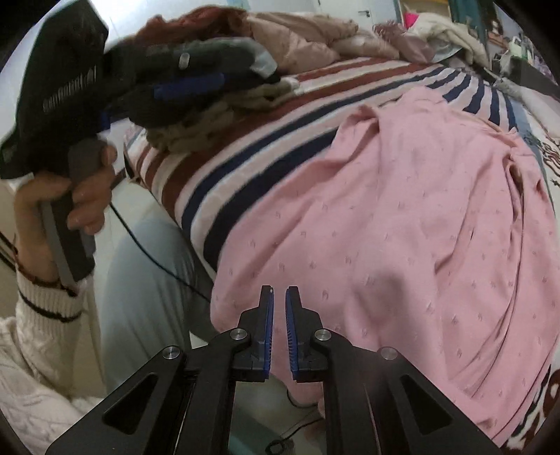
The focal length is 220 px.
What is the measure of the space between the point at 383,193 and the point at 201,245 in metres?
0.204

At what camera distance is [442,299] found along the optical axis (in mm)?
102

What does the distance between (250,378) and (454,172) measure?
243 mm

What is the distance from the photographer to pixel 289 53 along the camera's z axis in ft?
1.572

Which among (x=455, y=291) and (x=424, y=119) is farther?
(x=424, y=119)

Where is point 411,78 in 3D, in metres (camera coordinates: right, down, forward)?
(0.417, -0.489, 0.421)

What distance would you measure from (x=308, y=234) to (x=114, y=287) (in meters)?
0.306

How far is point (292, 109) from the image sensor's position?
0.344 meters

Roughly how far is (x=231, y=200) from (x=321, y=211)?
10.2 centimetres

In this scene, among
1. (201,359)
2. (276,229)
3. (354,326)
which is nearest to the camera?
(201,359)

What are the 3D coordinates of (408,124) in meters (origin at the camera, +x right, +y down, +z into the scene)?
(0.177, -0.151, 0.215)

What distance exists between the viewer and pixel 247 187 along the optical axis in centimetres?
22.9

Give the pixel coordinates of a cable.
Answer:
[146,253]

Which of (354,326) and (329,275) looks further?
(329,275)

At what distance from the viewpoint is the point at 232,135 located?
12.67 inches

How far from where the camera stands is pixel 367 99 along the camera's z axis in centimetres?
33.2

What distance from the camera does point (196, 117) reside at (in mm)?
277

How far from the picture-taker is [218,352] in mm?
66
